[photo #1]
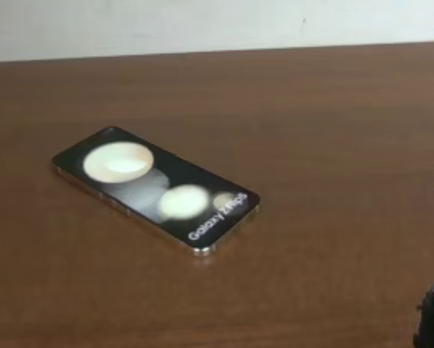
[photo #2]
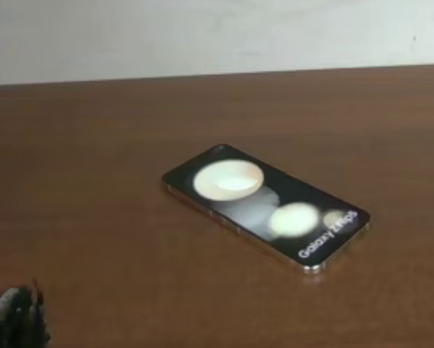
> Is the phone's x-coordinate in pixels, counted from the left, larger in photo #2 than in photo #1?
yes
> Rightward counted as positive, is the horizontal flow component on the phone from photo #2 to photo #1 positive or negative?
negative
